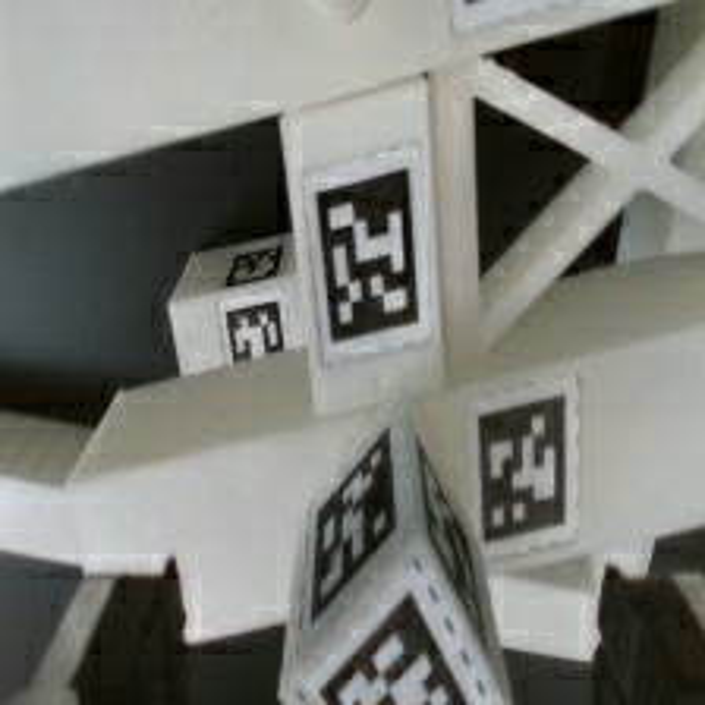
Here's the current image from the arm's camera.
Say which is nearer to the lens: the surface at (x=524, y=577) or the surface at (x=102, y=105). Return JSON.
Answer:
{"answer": "surface at (x=102, y=105)"}
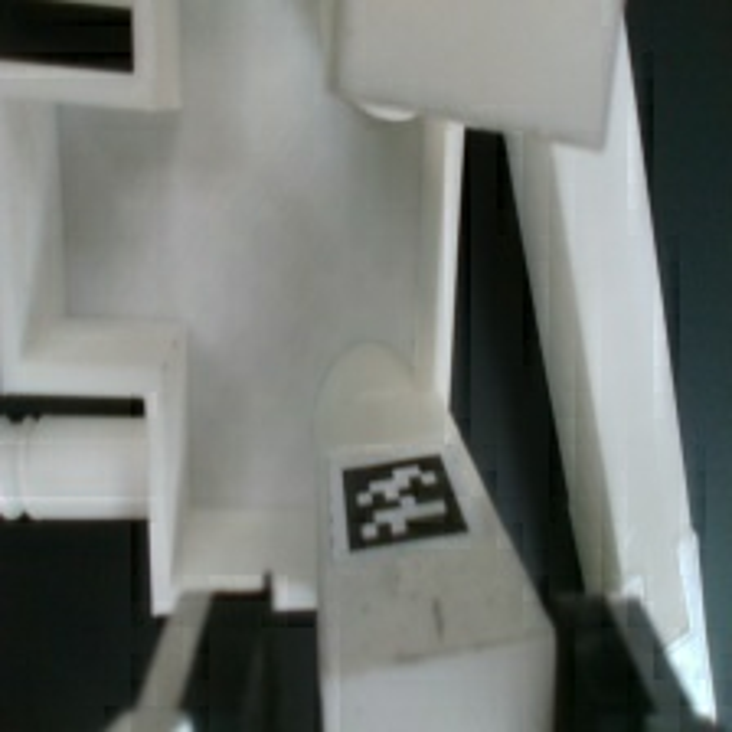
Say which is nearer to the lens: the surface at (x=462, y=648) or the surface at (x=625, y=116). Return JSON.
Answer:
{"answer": "surface at (x=462, y=648)"}
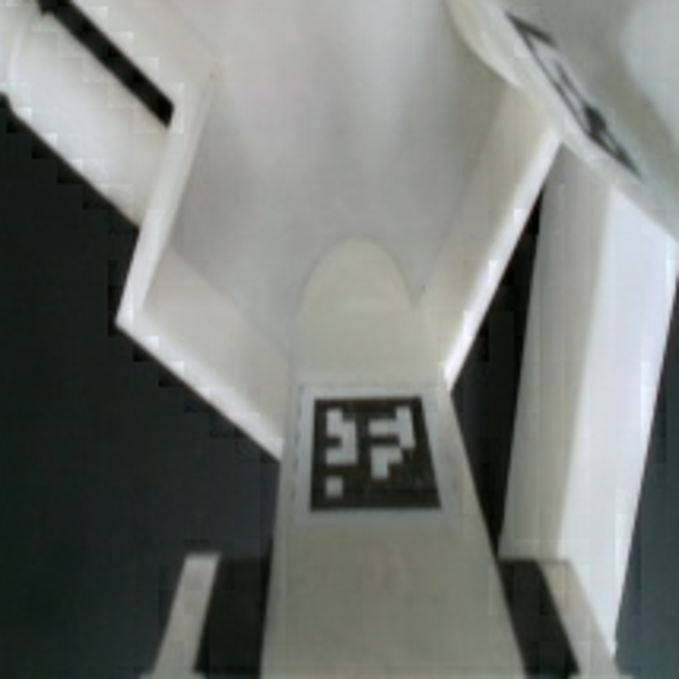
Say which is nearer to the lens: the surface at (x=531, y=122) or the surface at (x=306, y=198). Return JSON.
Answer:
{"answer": "surface at (x=531, y=122)"}
